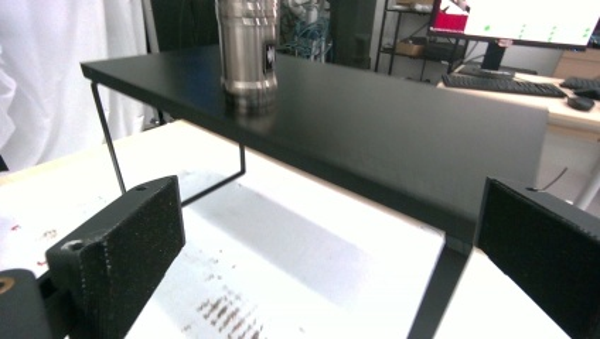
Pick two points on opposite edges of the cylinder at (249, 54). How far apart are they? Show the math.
Physical size ~ 3.7 cm
Endpoints: (221, 54), (275, 54)
Size in the image = 275 - 221 = 54 px
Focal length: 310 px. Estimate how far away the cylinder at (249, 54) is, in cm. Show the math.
Distance from the camera = focal length * physical size / size in the image = 310 * 3.7 / 54 = 21.2 cm
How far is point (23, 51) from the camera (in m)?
1.366
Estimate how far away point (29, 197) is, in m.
0.472
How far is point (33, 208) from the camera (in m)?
0.448
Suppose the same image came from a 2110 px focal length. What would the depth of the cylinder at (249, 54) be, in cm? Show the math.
Distance from the camera = focal length * physical size / size in the image = 2110 * 3.7 / 54 = 144.6 cm
